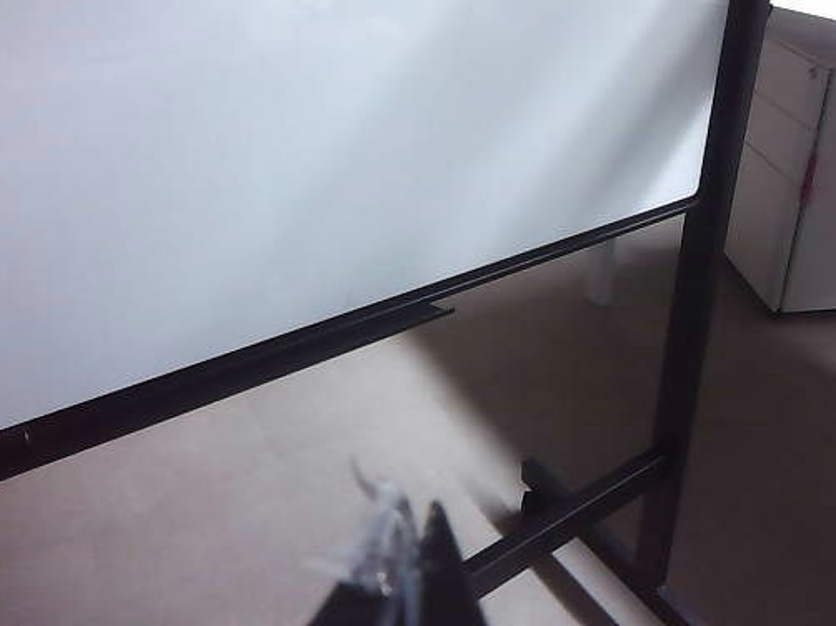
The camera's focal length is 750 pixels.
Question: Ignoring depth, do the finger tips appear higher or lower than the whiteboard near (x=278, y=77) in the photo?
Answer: lower

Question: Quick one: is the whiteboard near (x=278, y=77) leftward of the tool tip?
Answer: yep

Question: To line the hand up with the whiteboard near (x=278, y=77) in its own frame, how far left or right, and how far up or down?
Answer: left: 11.9 cm and down: 6.1 cm

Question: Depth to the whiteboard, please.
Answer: 45.3 cm

